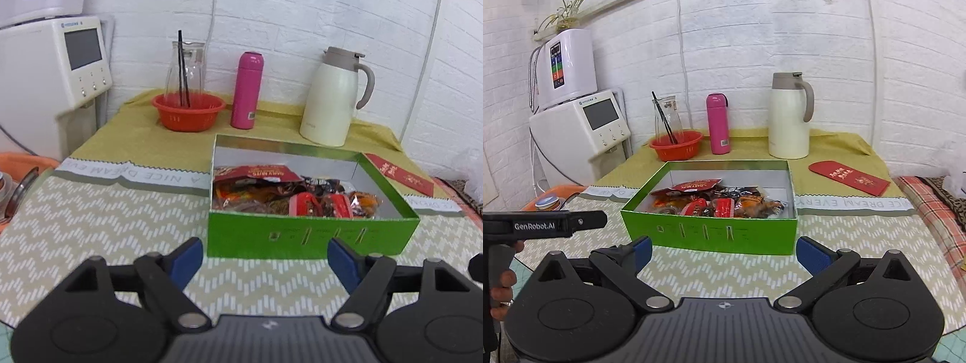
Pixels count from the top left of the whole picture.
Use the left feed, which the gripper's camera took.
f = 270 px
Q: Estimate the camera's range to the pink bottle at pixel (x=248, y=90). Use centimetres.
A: That's 64.8 centimetres.
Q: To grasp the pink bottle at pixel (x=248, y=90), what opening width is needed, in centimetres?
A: My estimate is 6.2 centimetres.
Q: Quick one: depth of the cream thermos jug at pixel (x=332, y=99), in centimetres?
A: Estimated at 65.4 centimetres.
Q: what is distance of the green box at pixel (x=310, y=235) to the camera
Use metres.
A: 0.303 metres or so.
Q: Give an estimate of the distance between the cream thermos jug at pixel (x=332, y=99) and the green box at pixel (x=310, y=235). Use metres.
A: Close to 0.452 metres.
